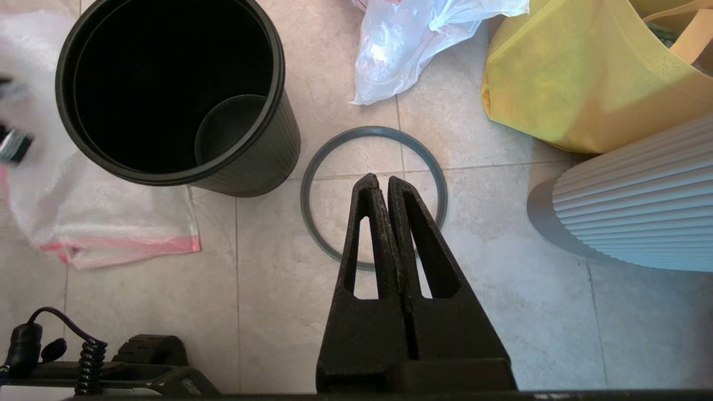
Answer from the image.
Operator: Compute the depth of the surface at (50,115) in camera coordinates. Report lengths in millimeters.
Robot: 534 mm
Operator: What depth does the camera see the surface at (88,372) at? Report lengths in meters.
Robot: 0.358 m
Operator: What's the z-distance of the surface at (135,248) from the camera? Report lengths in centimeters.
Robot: 62.2 cm
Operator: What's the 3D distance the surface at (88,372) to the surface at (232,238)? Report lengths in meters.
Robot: 0.300 m
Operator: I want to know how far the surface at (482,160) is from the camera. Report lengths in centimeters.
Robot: 63.9 cm
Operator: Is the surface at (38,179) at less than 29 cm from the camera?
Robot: No
